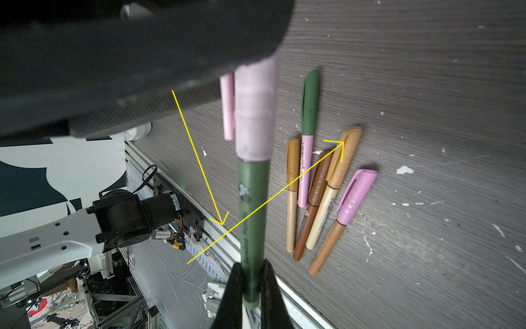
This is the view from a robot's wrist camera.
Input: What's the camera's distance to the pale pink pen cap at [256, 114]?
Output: About 5.3 cm.
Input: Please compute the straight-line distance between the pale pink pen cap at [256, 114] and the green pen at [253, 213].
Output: About 3.4 cm.
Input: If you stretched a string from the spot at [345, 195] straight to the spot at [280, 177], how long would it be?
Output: About 8.0 cm.
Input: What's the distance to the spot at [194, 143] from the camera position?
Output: About 34.8 cm.
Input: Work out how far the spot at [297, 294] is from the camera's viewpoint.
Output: About 25.2 cm.
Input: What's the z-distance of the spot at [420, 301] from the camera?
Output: About 16.4 cm.
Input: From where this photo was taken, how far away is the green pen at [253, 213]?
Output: About 6.8 cm.
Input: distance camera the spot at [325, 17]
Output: About 17.6 cm.
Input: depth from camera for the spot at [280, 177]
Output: About 23.8 cm.
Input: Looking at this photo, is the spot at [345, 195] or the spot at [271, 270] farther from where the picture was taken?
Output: The spot at [345, 195].
